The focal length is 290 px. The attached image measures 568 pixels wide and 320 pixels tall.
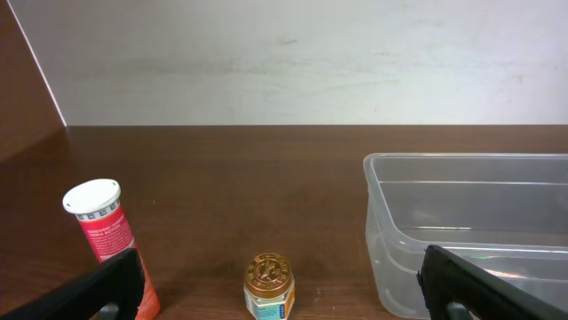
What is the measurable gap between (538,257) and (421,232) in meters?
0.157

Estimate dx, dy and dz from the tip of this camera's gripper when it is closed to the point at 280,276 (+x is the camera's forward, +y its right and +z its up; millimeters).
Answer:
(143, -3, -62)

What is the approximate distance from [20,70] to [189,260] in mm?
600

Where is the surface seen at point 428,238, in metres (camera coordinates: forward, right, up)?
(0.331, 0.165, -0.090)

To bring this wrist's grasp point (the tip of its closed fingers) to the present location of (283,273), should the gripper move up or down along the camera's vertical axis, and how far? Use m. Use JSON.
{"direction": "down", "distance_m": 0.060}

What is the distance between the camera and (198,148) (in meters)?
0.566

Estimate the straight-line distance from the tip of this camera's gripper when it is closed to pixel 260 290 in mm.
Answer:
154

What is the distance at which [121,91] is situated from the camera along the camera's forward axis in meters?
0.644

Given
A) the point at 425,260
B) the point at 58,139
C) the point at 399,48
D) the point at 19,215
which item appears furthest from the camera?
the point at 58,139

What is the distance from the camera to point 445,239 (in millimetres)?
329

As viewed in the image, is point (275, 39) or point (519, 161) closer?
point (519, 161)

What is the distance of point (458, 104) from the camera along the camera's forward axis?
598 millimetres

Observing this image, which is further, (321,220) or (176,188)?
(176,188)

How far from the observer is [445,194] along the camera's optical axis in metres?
0.311

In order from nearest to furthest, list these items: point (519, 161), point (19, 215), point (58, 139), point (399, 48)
point (519, 161), point (19, 215), point (399, 48), point (58, 139)

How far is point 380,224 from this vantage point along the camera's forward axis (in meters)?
0.227

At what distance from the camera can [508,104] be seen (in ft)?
1.933

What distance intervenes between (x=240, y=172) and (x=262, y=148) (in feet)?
0.284

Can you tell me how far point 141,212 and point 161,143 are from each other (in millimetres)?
226

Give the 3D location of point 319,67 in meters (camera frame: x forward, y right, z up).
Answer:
(0.585, 0.070, 0.190)

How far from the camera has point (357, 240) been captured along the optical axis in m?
0.340

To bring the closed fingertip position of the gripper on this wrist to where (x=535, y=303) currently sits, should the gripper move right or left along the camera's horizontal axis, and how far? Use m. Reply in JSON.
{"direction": "right", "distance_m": 0.053}

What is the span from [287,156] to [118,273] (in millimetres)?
444

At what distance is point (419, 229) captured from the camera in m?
0.344

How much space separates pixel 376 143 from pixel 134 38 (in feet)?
1.748

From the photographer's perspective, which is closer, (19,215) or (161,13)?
(19,215)

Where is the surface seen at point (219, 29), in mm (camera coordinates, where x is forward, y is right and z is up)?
(565, -129, 257)
